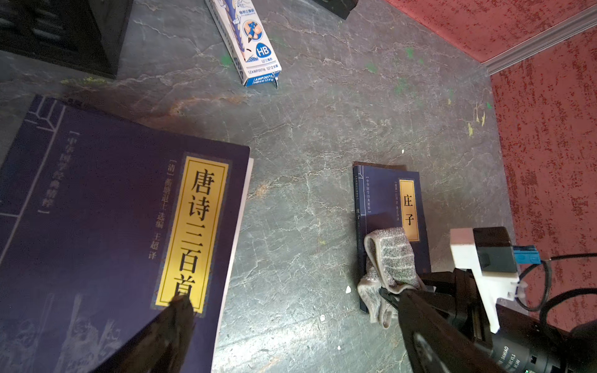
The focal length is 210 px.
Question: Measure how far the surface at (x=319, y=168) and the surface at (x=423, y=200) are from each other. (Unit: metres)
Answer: 0.235 m

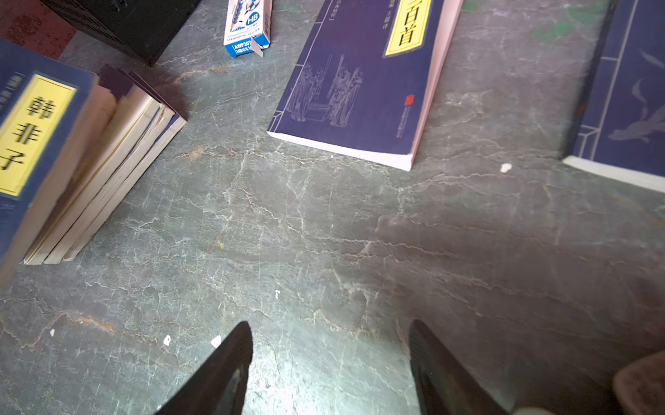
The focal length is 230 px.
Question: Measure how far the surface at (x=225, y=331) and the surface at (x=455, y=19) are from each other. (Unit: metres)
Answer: 0.299 m

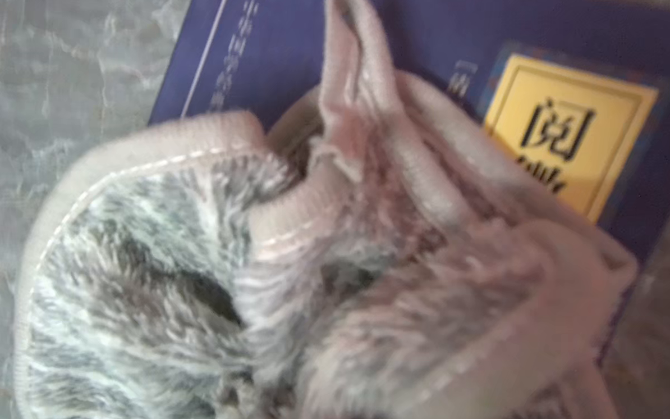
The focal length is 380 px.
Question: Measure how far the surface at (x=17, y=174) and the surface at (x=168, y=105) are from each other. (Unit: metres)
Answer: 0.064 m

